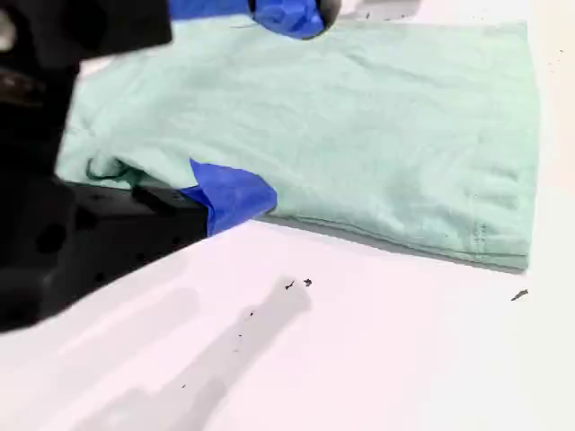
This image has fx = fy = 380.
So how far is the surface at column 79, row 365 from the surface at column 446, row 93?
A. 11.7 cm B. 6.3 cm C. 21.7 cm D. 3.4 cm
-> C.
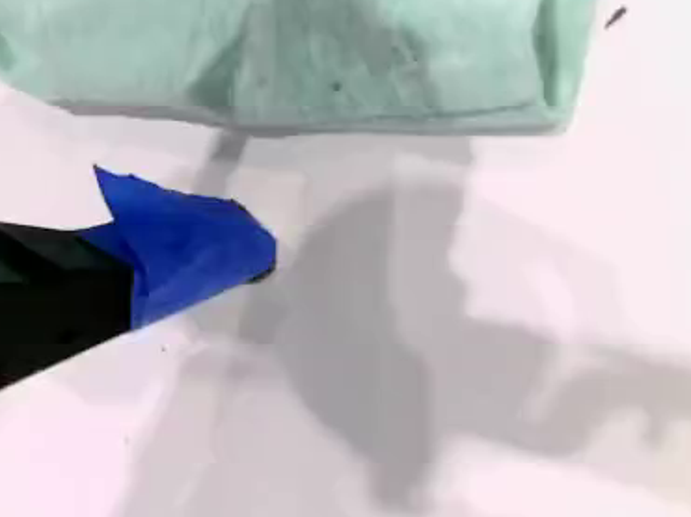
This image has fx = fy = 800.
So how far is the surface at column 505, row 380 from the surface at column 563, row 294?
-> 1.4 cm
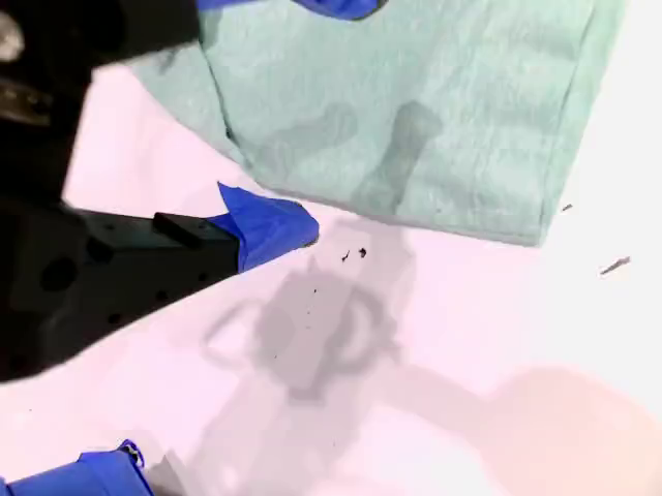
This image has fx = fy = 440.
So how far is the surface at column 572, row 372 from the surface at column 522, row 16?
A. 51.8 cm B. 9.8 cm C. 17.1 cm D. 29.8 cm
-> B.
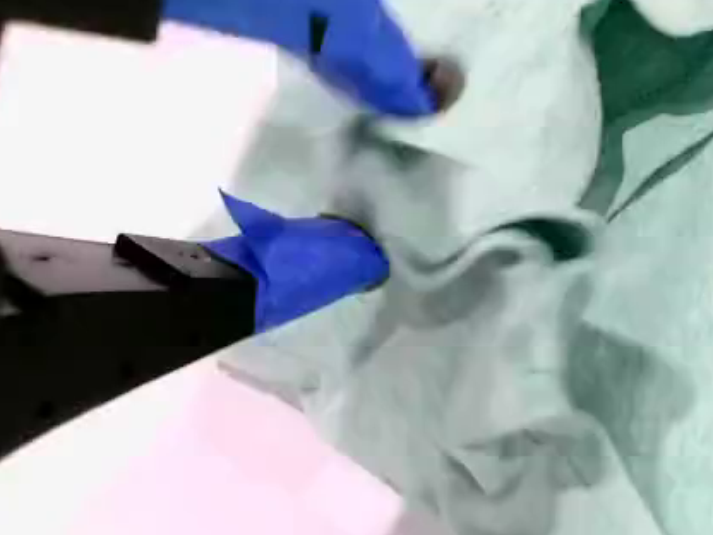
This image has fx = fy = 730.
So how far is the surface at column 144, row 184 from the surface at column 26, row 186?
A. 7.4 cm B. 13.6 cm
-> A.
